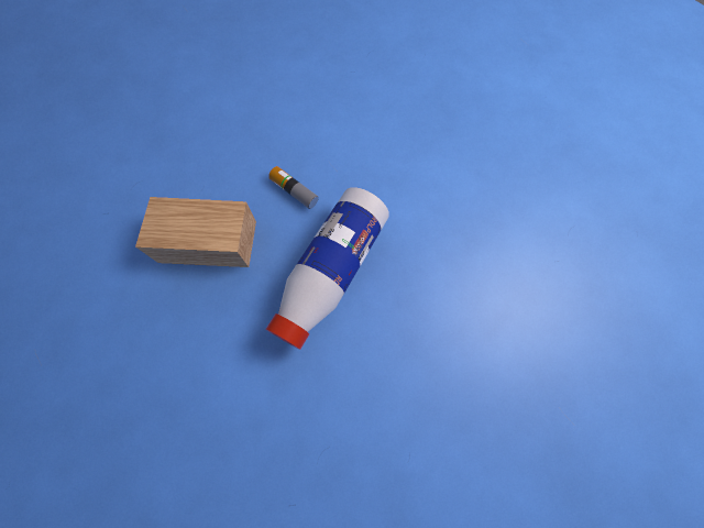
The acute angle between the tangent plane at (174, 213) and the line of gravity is 90°.
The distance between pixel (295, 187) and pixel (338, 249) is 9 centimeters.
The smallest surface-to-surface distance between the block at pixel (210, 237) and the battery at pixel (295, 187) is 4 centimeters.
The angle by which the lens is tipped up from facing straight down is 21°.
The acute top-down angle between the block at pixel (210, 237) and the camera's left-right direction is 2°.
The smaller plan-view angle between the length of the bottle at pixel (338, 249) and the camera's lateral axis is 61°.
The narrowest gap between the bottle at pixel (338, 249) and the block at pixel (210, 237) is 4 centimeters.
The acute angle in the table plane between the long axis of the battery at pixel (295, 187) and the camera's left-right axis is 39°.
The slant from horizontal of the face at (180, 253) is 88°.
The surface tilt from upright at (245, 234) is 1°.
